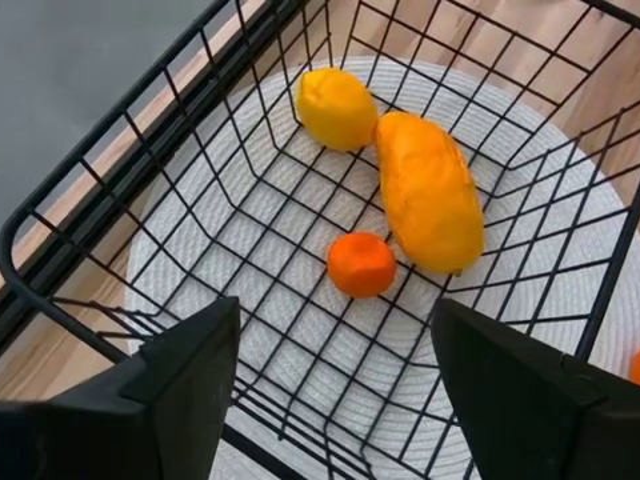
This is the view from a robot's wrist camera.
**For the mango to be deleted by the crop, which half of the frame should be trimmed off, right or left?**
right

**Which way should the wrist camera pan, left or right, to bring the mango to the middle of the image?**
right

